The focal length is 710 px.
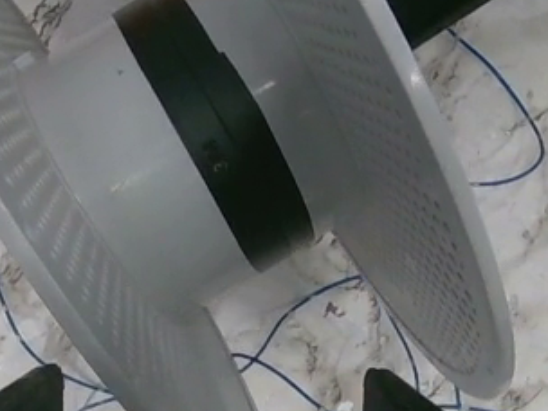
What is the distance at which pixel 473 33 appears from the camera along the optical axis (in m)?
0.314

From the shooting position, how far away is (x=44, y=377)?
0.132 m

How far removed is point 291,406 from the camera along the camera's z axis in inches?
12.41

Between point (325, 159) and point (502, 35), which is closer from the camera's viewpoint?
point (325, 159)

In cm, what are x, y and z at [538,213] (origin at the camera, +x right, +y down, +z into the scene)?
(11.8, 0.4, 32.3)

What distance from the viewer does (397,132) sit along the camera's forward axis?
0.373ft

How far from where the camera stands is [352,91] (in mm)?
124

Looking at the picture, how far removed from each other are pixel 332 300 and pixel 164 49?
18.9 cm

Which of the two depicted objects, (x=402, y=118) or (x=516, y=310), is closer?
(x=402, y=118)

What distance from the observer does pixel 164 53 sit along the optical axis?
148 mm

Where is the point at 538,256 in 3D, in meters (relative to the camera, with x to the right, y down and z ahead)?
(0.119, 0.024, 0.324)

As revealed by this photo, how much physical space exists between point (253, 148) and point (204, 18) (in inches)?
1.09

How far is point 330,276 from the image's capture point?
0.314 metres

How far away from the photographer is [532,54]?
31.8cm

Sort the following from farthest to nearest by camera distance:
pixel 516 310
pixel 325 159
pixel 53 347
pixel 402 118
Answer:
pixel 516 310
pixel 53 347
pixel 325 159
pixel 402 118

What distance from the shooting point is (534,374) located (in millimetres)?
328

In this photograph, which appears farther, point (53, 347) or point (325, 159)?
point (53, 347)

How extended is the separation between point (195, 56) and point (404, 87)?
0.059 metres

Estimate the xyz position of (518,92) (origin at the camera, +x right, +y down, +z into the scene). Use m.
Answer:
(0.105, -0.048, 0.318)

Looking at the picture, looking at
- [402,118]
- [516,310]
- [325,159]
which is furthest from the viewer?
[516,310]

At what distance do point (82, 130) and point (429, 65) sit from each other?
205 mm

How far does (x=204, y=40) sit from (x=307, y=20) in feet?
0.094

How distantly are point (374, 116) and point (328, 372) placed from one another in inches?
8.52
